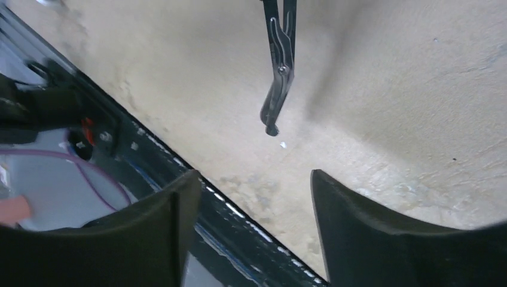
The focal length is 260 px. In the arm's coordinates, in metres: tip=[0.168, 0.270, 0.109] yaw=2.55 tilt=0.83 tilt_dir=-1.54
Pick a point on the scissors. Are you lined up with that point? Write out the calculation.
Scissors: at (282, 36)
Going straight down, the gripper lands at: (315, 142)
Error right in the image: about -0.002 m
Error up in the image: about 0.078 m
Image right, in the arm's axes = (cos(yaw), sin(yaw)) = (cos(2.55), sin(2.55)) = (-0.830, 0.558)
Image up, in the arm's axes = (-sin(yaw), cos(yaw)) = (-0.558, -0.830)
Move = error right * image right + error up * image up = -0.002 * (-0.830, 0.558) + 0.078 * (-0.558, -0.830) = (-0.042, -0.066) m
Target = tip + move = (0.168, 0.270) + (-0.042, -0.066) = (0.126, 0.204) m
Length of the move = sqrt((-0.042)^2 + (-0.066)^2) = 0.078 m
Lined up (within 0.02 m)? 0.078 >= 0.02, so no
